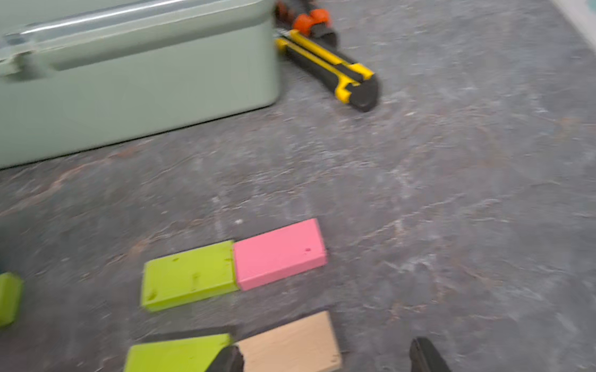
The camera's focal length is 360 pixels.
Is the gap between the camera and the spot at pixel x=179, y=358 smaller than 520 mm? yep
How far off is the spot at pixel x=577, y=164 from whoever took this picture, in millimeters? The spot at pixel x=577, y=164 sits about 263 mm away.
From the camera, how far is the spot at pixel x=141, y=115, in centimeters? About 32.2 cm from the camera.
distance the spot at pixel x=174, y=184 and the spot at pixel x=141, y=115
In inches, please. About 2.6 in apart.
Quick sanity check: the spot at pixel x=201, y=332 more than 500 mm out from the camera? nope
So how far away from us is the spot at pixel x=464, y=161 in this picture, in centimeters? The camera is 28.1 cm from the spot at pixel x=464, y=161.
